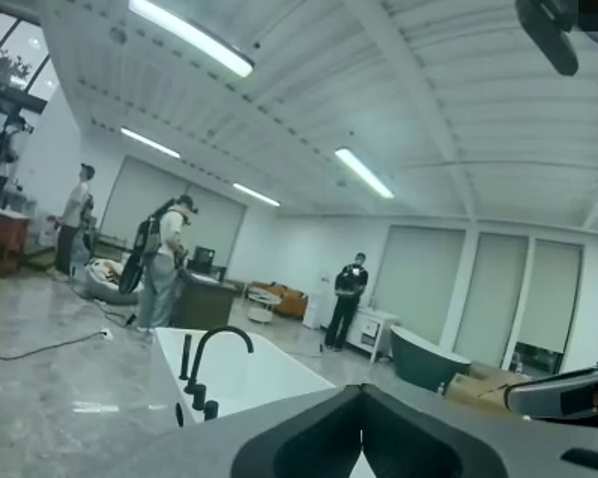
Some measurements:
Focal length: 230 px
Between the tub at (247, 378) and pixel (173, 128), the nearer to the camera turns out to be the tub at (247, 378).
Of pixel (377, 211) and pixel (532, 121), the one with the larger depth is pixel (377, 211).
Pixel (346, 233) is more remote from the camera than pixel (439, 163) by 2.64 m.
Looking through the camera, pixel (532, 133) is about 1.35 m away.
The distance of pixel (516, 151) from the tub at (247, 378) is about 3.22 m.
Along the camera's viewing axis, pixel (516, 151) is 1.65 m out.
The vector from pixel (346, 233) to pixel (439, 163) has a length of 2.83 m.
